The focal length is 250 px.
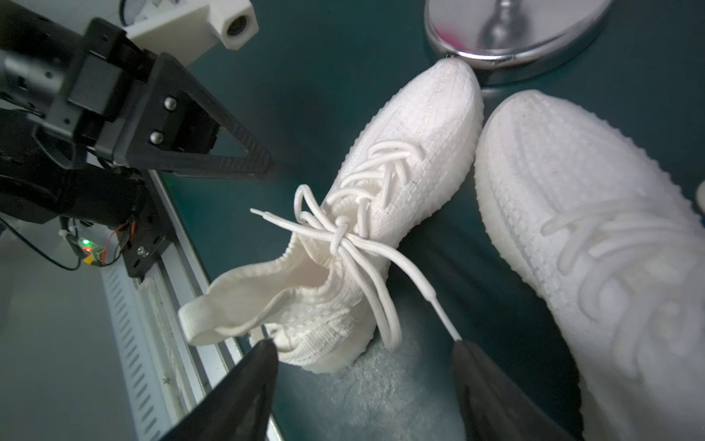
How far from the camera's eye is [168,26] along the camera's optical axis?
0.150 metres

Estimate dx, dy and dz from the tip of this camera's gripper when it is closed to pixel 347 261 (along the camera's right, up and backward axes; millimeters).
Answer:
(-6, 27, -46)

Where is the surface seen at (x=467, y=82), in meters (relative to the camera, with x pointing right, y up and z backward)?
(0.084, 0.095, -0.188)

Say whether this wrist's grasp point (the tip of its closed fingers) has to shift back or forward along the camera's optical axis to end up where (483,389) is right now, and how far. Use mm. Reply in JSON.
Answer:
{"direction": "back", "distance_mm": 21}

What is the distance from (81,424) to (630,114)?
1.862ft

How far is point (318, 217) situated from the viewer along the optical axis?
152 mm

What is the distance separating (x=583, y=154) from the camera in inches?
5.61

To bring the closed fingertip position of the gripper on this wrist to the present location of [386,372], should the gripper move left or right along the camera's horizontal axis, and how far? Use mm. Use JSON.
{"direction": "right", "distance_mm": 20}

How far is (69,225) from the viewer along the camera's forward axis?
375 millimetres

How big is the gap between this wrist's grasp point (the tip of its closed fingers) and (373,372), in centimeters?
10.4

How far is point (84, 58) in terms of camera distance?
0.449 ft

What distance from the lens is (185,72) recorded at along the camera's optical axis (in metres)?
0.147

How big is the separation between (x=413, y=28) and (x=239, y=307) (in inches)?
11.63

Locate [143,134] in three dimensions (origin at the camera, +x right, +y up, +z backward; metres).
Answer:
(-0.123, 0.044, -0.142)

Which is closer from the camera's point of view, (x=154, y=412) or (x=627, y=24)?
(x=627, y=24)

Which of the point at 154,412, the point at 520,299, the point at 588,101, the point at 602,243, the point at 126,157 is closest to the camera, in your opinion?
the point at 602,243

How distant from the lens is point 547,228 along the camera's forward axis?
129 millimetres

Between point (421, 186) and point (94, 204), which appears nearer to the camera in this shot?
point (421, 186)

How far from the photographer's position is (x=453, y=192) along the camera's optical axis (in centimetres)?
19.0

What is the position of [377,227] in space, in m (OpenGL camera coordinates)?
(0.013, -0.006, -0.152)

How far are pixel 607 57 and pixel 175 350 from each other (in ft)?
1.476

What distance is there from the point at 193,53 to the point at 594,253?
0.848ft

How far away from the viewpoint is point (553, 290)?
0.122 meters

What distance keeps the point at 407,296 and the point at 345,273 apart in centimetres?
6.9

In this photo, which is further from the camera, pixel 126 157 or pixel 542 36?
pixel 542 36

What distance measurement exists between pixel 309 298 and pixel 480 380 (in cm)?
8.7

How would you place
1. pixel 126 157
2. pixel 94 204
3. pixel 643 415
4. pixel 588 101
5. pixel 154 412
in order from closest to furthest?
pixel 643 415
pixel 126 157
pixel 588 101
pixel 154 412
pixel 94 204
